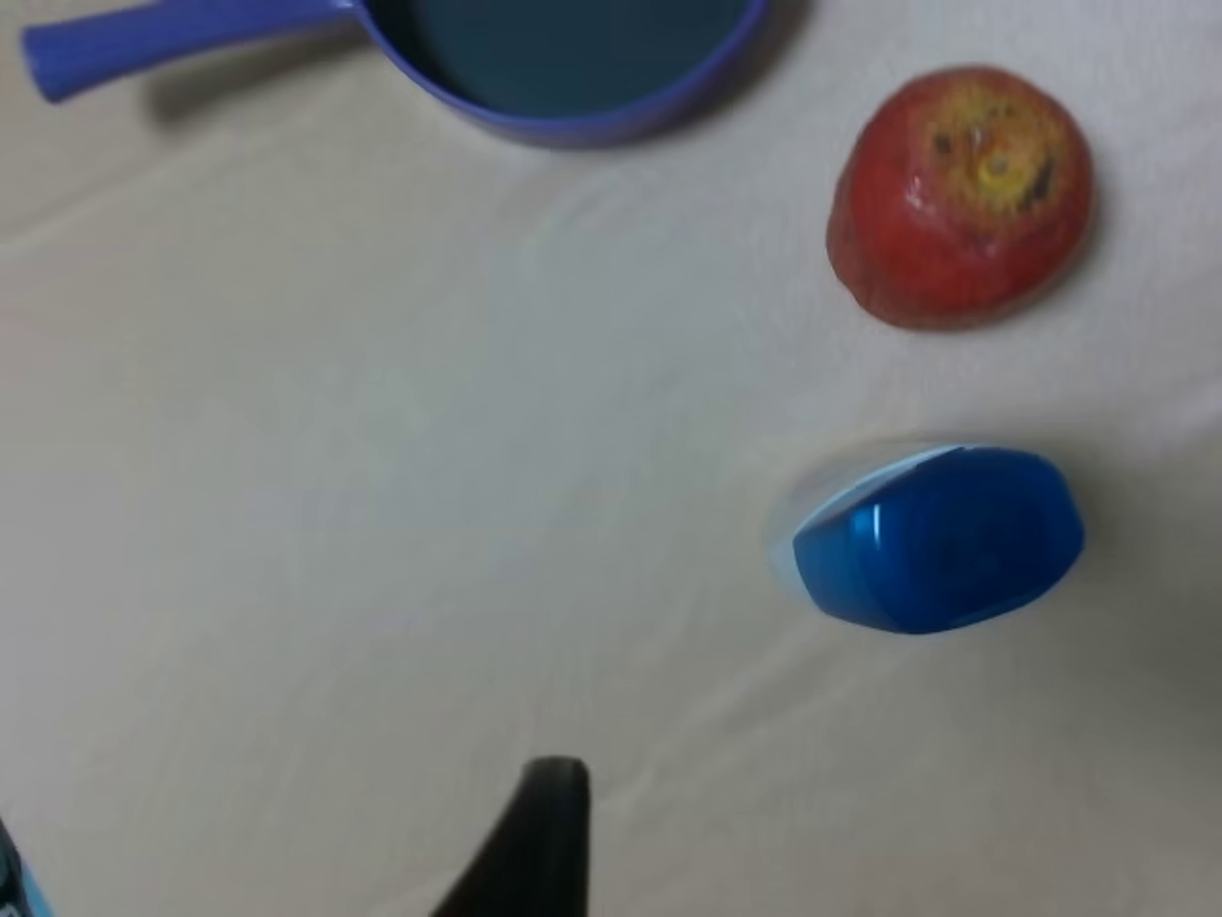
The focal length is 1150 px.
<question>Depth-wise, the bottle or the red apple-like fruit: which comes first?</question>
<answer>That would be the bottle.</answer>
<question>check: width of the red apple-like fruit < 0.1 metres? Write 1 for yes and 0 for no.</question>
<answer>1</answer>
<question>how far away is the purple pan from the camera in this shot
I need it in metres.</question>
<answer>Looks like 0.367 metres.</answer>
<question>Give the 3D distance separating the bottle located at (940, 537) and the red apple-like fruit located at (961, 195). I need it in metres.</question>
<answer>Around 0.130 metres.</answer>
